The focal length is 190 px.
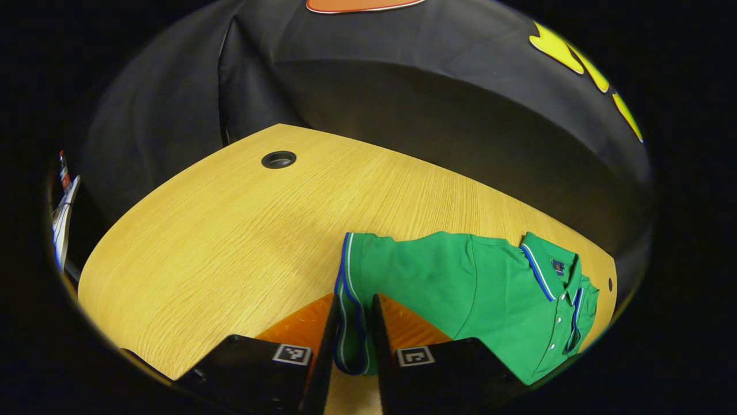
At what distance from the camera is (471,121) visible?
8.74 inches

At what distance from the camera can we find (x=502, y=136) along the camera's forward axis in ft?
0.703

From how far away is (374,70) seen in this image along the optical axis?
211 mm

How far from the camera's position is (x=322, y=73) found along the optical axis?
0.234 metres

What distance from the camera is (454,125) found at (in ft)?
0.782
